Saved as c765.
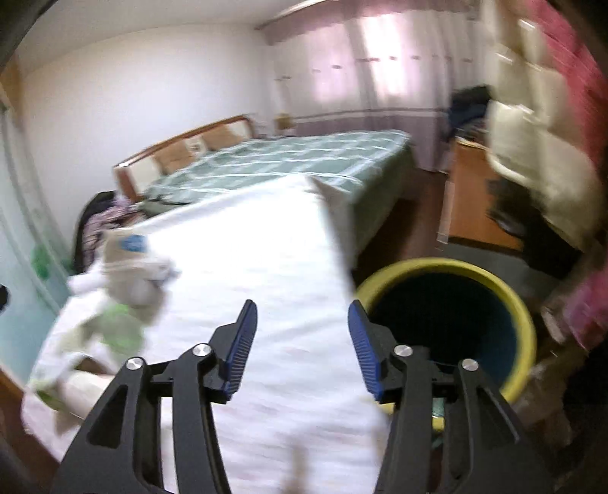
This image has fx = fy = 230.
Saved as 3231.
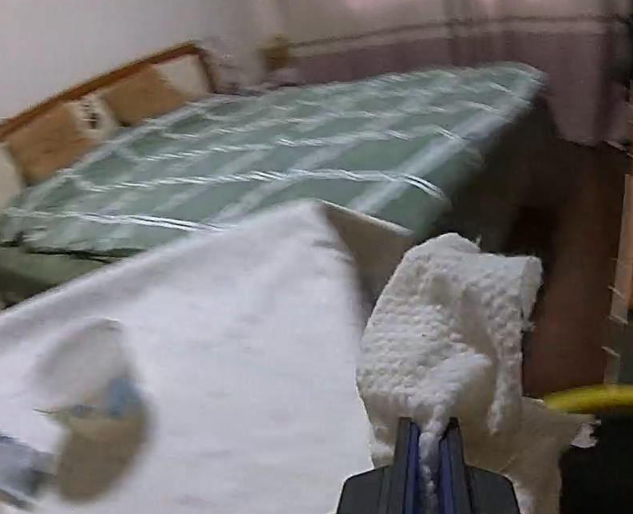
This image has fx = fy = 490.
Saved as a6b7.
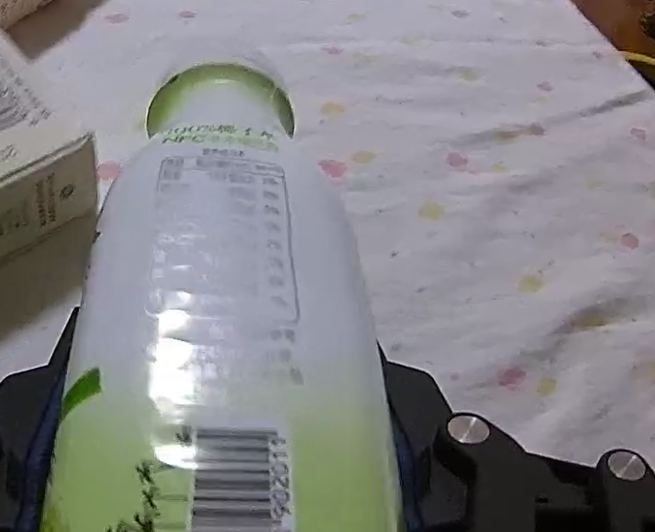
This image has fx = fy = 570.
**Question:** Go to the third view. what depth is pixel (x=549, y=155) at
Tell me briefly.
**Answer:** Pixel (x=549, y=155) appears at a camera distance of 22 cm.

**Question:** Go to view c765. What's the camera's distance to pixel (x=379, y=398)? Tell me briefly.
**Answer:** Pixel (x=379, y=398) lies at roughly 6 cm from the camera.

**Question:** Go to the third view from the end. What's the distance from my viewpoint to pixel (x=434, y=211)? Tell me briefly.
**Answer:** Pixel (x=434, y=211) sits 173 cm from the camera.

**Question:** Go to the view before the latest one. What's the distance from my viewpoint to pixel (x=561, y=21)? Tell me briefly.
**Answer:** Along the camera's viewing axis, pixel (x=561, y=21) is 227 cm out.

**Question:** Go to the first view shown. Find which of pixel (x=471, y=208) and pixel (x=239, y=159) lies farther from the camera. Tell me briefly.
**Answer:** Measured from the camera, the farther of pixel (x=471, y=208) and pixel (x=239, y=159) is pixel (x=239, y=159).

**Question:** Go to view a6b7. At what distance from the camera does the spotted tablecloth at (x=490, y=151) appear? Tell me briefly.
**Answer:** The estimated depth of the spotted tablecloth at (x=490, y=151) from the camera is 21 cm.

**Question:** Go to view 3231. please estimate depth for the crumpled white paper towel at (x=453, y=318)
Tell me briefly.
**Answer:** The distance from the camera to the crumpled white paper towel at (x=453, y=318) is 13 cm.

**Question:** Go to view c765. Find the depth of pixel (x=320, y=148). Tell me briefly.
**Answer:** The range from the camera to pixel (x=320, y=148) is 169 cm.

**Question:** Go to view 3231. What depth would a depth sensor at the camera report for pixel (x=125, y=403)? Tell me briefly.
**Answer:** The z-distance from the camera to pixel (x=125, y=403) is 31 cm.

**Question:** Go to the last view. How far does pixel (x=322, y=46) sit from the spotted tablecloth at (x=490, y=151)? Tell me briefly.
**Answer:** The direct distance between the spotted tablecloth at (x=490, y=151) and pixel (x=322, y=46) works out to 8 cm.

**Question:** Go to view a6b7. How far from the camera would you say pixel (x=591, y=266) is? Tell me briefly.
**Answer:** The camera is separated from pixel (x=591, y=266) by 19 cm.

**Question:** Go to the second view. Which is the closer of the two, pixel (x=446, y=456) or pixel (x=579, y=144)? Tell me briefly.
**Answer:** Of pixel (x=446, y=456) and pixel (x=579, y=144), the shallower in depth is pixel (x=446, y=456).

